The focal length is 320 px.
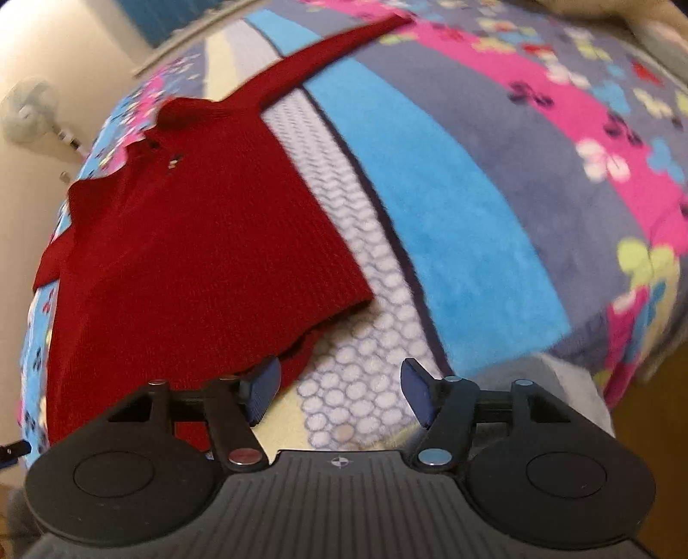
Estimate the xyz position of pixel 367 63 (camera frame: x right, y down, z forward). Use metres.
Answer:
(0.044, -0.369, 0.436)

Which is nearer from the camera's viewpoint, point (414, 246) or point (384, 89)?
point (414, 246)

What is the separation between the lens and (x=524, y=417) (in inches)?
2.62

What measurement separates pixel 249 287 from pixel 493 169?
0.820ft

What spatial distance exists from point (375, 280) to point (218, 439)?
0.202 m

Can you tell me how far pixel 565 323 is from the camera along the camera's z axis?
199 millimetres

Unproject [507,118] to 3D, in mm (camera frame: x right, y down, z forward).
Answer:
(186, -188, 288)

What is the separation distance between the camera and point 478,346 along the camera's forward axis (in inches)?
8.42

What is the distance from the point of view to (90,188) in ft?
1.533

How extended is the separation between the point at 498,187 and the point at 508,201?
1.8 cm

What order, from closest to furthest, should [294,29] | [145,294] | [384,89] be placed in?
[145,294] < [384,89] < [294,29]

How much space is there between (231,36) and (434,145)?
45.25 inches

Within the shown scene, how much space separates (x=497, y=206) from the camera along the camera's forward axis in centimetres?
24.8

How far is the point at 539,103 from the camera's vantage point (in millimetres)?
285

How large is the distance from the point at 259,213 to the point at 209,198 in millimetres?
91

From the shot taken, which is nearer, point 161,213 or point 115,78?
point 161,213

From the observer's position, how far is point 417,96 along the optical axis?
348mm

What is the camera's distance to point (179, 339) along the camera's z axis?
0.909ft

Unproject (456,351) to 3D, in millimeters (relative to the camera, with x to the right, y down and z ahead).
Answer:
(82, 45, 217)

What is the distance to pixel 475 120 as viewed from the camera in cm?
30.0

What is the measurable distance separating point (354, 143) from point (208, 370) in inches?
10.79

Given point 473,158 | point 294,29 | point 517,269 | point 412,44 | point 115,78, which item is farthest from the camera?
point 115,78

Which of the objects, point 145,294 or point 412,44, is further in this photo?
point 412,44
